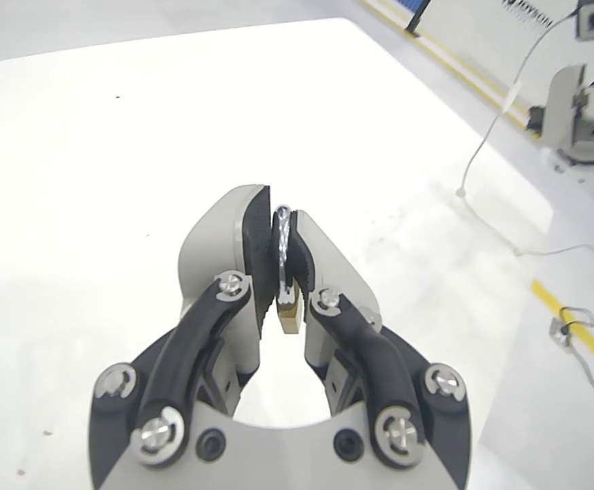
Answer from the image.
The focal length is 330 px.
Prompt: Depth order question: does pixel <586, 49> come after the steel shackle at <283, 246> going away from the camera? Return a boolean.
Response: True

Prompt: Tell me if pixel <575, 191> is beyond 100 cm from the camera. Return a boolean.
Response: True

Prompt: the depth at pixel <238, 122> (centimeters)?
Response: 38.6 cm

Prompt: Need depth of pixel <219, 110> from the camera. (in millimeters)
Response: 383 mm

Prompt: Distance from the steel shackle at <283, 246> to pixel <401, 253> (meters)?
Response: 0.296 m

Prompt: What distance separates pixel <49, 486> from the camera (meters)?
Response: 0.184 m

